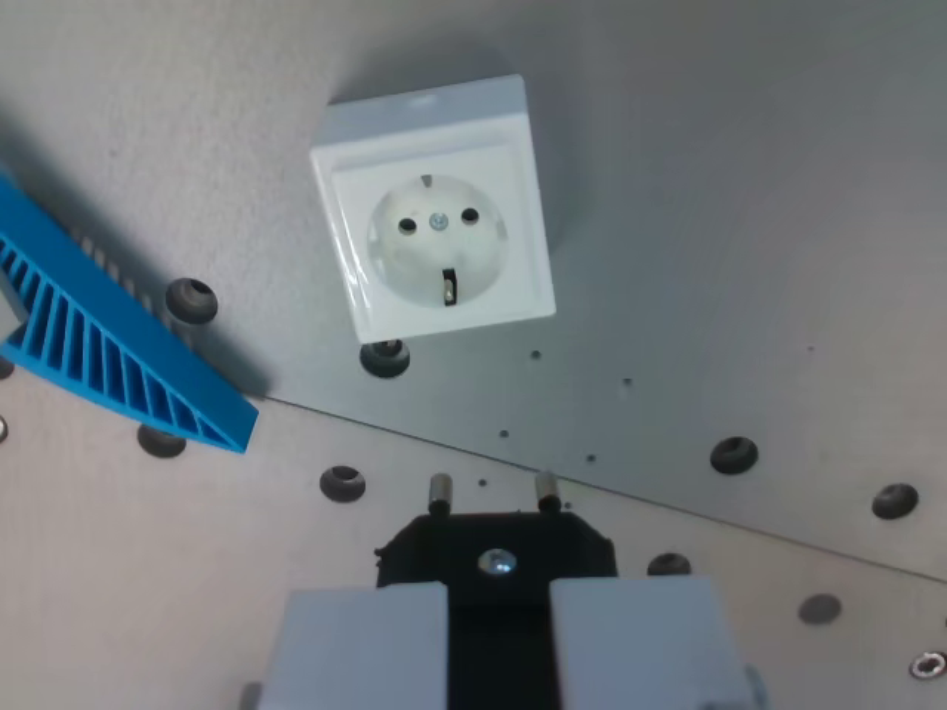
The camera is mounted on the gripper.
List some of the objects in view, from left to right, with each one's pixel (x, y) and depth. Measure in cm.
1. blue plastic part: [83, 333]; 29.2 cm
2. white power socket: [431, 198]; 25.8 cm

